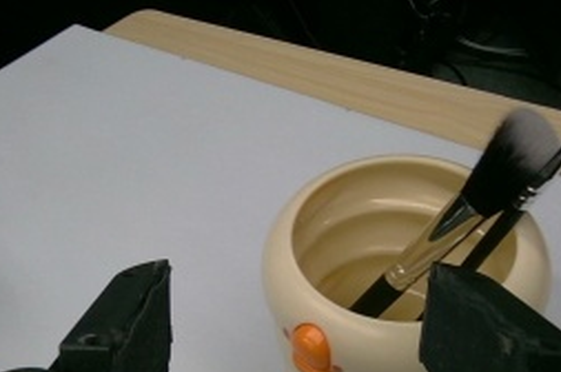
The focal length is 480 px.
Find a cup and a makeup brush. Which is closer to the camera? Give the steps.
Cup: at (347, 224), depth ≈ 21.3 cm
Makeup brush: at (519, 149), depth ≈ 15.5 cm
Compare the depths: 15.5 < 21.3
Closer to the camera: makeup brush
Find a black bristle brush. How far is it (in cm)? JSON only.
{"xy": [480, 253], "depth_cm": 17.4}
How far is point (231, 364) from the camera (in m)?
0.261
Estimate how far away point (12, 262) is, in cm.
34.6
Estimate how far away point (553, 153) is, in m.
0.155
